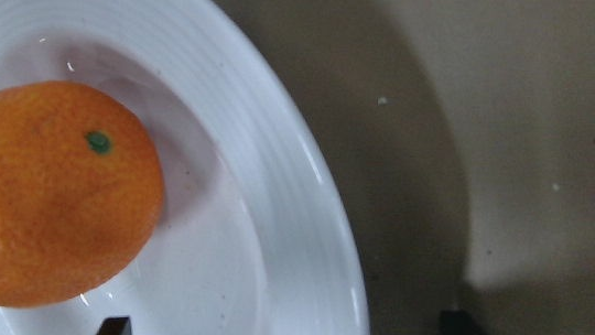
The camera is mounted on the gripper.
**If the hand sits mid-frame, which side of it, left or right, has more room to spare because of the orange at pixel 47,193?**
right

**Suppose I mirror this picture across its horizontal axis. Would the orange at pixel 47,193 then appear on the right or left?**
left

